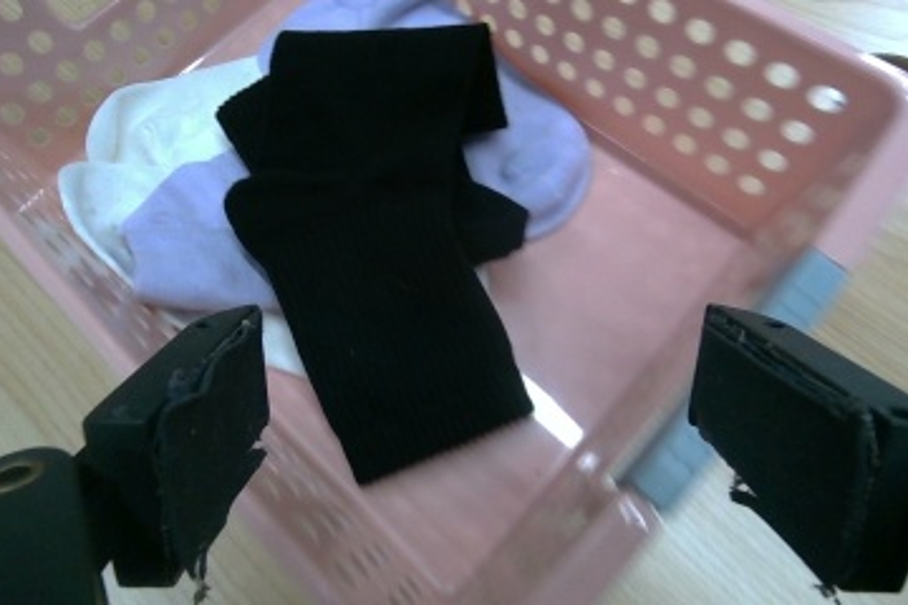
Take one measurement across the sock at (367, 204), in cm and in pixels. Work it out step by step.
True size ≈ 16.6 cm
Endpoints: (349, 37), (396, 471)
Size in the image = √((396 − 349)² + (471 − 37)²) = 437 px
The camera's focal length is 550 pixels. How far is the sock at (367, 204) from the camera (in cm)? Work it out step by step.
Depth = focal length × true size ÷ size in the image = 550 × 16.6 ÷ 437 = 20.9 cm
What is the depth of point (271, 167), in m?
0.22
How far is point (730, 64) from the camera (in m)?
0.18
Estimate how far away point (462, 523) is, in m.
0.20
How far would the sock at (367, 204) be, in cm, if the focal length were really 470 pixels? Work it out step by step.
Depth = focal length × true size ÷ size in the image = 470 × 16.6 ÷ 437 = 17.9 cm
